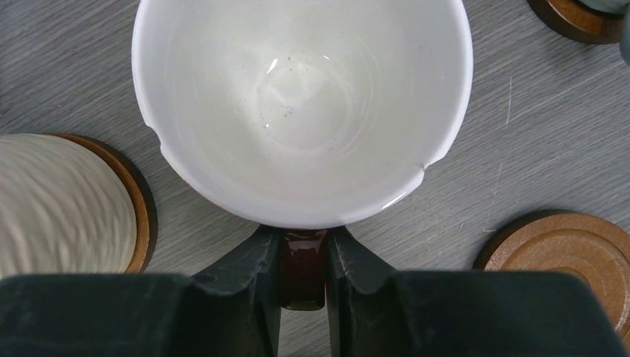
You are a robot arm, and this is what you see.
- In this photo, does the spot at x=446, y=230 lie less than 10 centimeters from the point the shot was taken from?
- No.
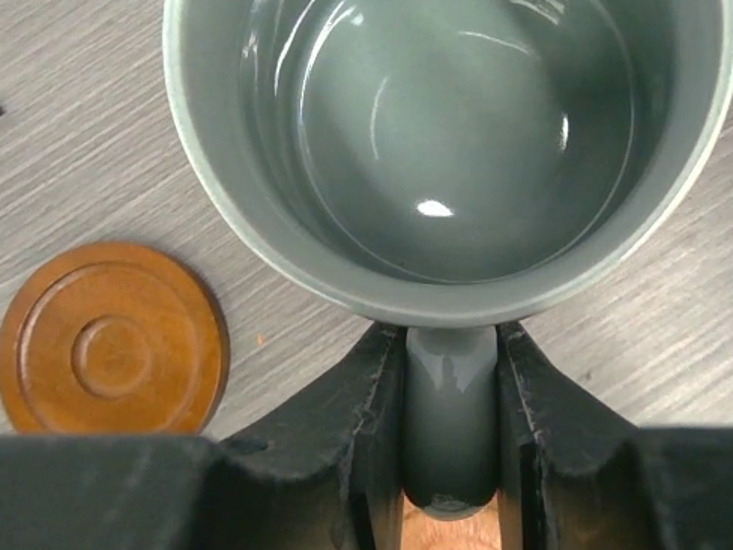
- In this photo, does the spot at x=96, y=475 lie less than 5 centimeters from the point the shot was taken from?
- Yes.
